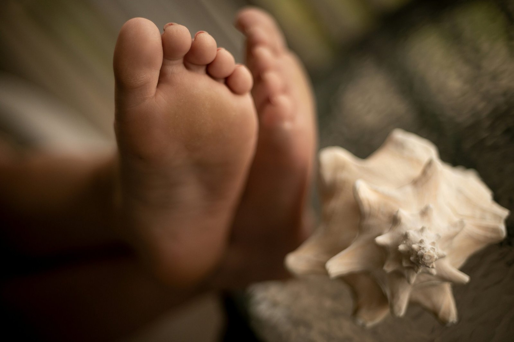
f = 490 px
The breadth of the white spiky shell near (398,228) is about 130 mm.
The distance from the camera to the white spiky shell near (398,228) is 267 mm.
